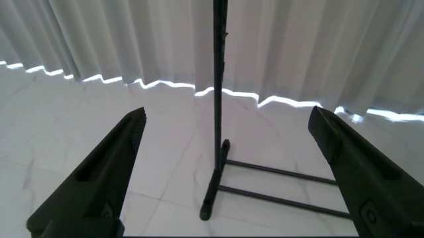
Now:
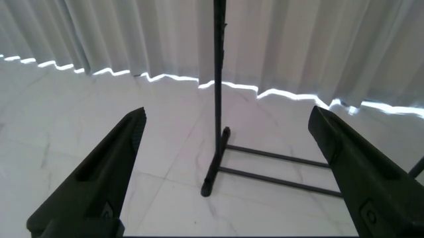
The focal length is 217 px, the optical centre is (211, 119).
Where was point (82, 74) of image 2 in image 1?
[72, 80]
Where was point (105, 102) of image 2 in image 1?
[95, 112]
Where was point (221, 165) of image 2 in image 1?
[221, 183]
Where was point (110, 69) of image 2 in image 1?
[100, 75]
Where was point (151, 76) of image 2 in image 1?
[145, 82]
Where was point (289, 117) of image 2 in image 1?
[292, 127]
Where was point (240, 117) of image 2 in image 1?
[240, 127]
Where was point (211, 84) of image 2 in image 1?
[208, 91]
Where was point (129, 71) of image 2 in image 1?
[121, 78]
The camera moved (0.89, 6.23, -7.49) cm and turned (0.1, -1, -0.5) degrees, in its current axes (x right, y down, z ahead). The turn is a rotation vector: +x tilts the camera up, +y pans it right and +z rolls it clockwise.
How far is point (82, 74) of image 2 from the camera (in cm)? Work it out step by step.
In image 1: (72, 80)
Lens distortion: small
Corrected for the turn = (72, 80) rotated by (-0.1, 1, 0.5) degrees = (78, 80)
Parallax in y = 80 - 74 = 6 px, too small to triangulate
Depth ~ 165.8 cm
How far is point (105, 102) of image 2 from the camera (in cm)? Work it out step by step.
In image 1: (95, 112)
Lens distortion: small
Corrected for the turn = (95, 112) rotated by (-0.1, 1, 0.5) degrees = (100, 111)
Parallax in y = 111 - 102 = 9 px, too small to triangulate
Depth ~ 136.5 cm
